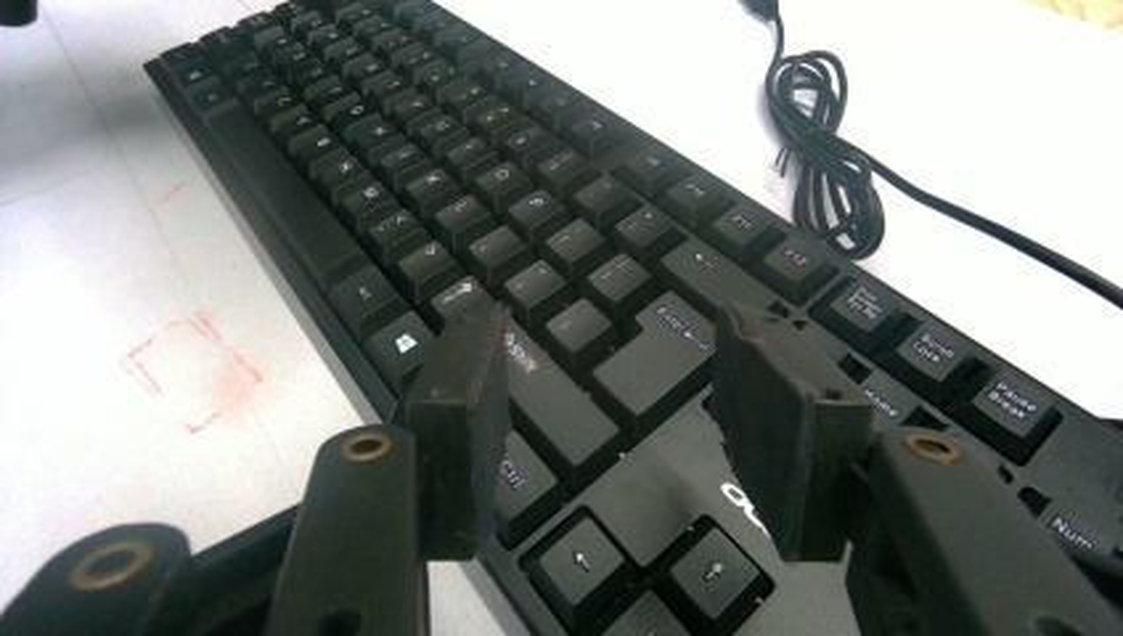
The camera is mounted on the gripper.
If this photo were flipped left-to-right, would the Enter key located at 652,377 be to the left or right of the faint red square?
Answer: left
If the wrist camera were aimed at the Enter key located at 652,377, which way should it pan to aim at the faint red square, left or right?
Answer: left
